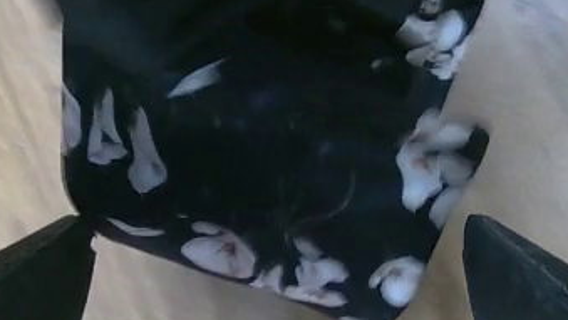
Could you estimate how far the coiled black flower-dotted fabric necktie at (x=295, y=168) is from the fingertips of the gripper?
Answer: 27 millimetres
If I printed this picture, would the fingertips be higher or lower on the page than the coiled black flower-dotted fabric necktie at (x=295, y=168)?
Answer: lower
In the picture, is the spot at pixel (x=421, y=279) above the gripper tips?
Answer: no
